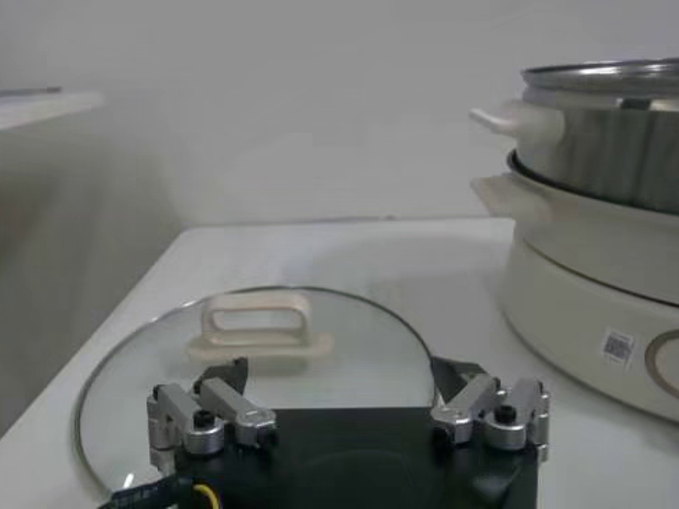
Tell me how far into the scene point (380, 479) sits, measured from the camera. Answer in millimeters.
132 millimeters from the camera.
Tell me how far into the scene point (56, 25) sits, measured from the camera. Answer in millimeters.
583 millimeters from the camera.
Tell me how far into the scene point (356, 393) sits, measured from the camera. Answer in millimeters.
349 millimeters from the camera.
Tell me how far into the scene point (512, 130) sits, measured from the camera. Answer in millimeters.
319 millimeters from the camera.
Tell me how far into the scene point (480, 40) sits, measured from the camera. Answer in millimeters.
604 millimeters from the camera.
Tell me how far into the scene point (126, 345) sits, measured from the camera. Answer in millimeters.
414 millimeters from the camera.
